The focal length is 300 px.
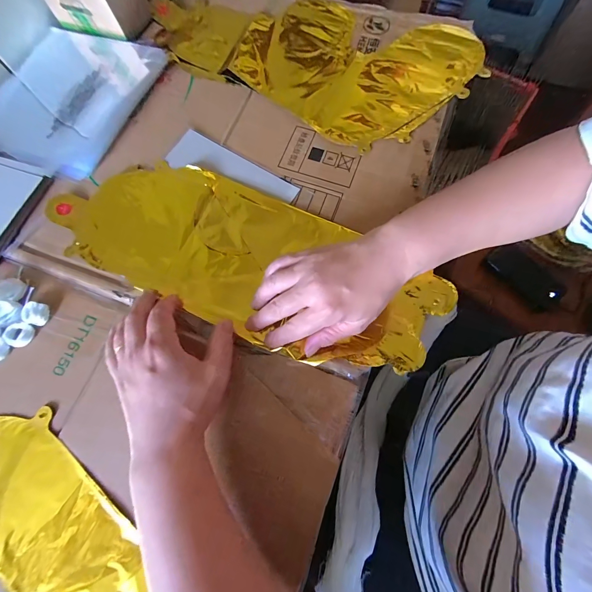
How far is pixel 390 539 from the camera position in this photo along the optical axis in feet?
1.77

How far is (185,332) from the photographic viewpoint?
0.31m

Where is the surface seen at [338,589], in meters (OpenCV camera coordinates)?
(0.057, 0.386, 0.400)

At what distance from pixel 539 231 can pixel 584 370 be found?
133mm

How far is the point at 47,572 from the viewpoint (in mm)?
250

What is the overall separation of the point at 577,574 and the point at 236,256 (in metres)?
0.32

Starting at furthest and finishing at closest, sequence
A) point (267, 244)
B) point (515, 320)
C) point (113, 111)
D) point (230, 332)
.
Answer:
point (515, 320) → point (113, 111) → point (267, 244) → point (230, 332)

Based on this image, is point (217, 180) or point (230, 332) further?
point (217, 180)

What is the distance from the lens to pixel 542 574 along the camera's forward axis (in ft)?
0.52

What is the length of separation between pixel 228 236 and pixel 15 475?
295 mm

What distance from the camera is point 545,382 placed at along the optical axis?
0.22 meters

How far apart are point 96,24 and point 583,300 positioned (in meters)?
0.96

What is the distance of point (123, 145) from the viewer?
1.266 feet

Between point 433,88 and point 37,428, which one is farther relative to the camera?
point 433,88

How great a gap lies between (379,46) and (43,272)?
20.06 inches

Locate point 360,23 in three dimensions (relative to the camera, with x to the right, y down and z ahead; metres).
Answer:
(0.091, -0.383, 0.427)

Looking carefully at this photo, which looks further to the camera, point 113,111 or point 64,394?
point 113,111

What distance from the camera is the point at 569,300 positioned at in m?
0.62

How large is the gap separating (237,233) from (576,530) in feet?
1.08

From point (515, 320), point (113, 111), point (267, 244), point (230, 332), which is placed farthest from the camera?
point (515, 320)

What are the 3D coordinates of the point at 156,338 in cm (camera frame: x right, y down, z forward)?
(-11.2, 3.4, 24.4)

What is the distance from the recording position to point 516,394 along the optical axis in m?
0.24

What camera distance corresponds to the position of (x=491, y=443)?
0.26m
